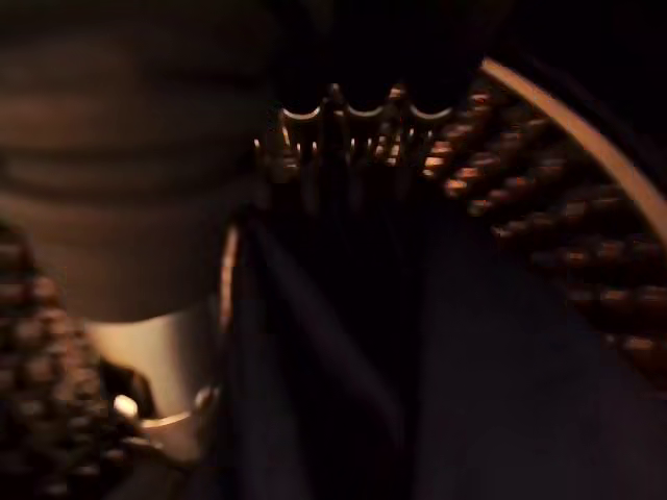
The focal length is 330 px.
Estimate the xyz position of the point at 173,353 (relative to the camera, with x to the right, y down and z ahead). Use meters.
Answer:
(-0.038, 0.023, 0.087)

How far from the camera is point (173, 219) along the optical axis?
0.224 ft

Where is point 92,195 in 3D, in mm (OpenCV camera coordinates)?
(-48, -15, 70)

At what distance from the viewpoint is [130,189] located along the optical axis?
0.069 metres

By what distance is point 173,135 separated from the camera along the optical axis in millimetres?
62

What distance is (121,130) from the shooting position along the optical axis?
0.063 metres

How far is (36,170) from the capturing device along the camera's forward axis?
65 mm

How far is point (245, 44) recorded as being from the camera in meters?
0.059

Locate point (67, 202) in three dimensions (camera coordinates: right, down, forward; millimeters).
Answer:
(-55, -14, 72)

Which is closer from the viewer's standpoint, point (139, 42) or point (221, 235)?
point (139, 42)

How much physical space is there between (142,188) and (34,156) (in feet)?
0.065

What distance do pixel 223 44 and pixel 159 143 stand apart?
22mm

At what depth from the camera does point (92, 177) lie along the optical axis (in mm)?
68

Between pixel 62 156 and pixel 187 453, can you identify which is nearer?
pixel 62 156

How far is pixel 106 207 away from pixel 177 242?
0.016 meters

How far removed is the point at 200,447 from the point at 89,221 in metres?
0.068

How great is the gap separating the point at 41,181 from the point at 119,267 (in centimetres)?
2.6

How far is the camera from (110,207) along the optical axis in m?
0.073

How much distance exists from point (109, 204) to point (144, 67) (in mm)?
30

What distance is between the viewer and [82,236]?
3.11 inches
